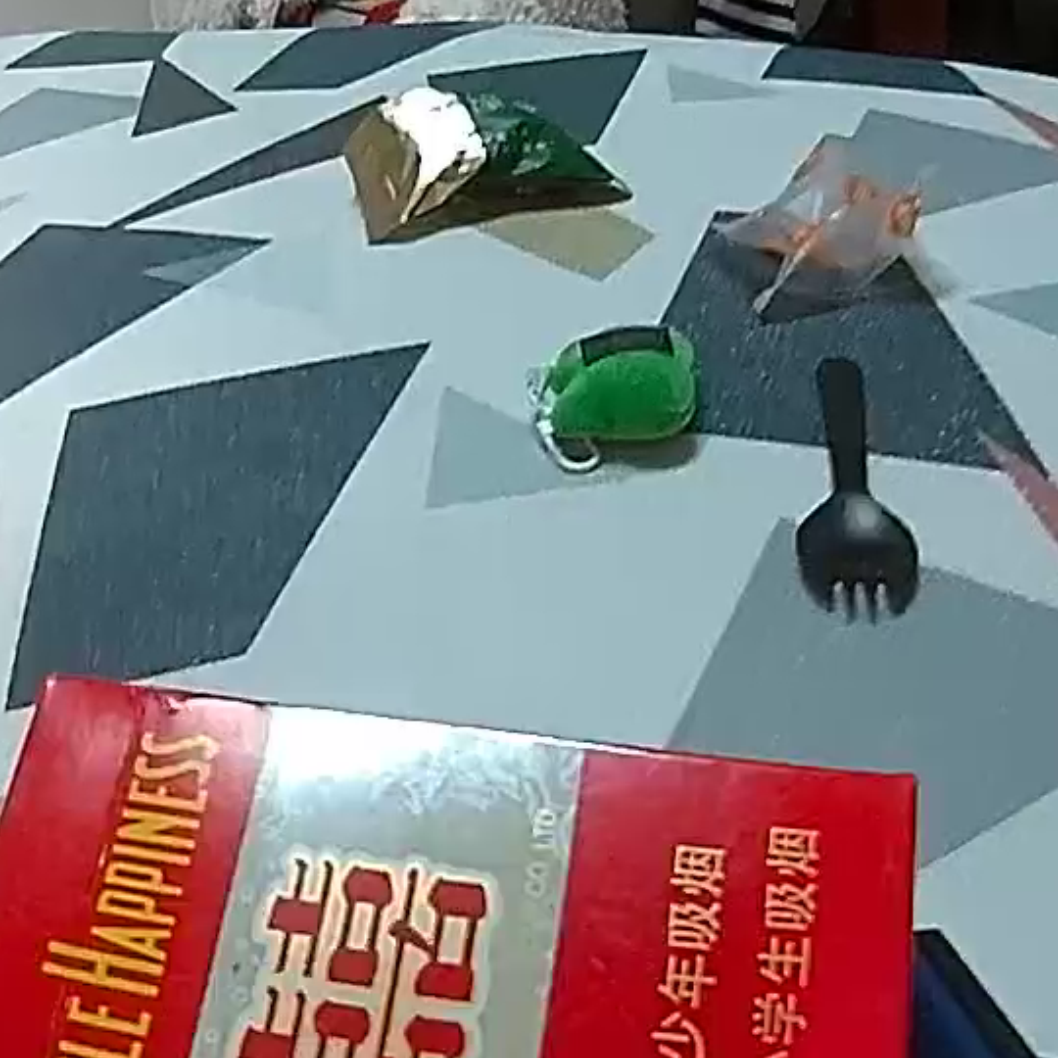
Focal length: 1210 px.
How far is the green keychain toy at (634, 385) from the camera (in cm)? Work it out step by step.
Real size ≈ 4.5 cm
Edges: (534, 425), (695, 361)
Apparent size = √((695 − 534)² + (425 − 361)²) = 173 px
Depth = focal length × real size / apparent size = 1210 × 4.5 / 173 = 31.5 cm
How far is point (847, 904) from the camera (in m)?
0.099
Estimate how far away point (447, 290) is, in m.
0.385
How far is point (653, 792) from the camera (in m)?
0.106
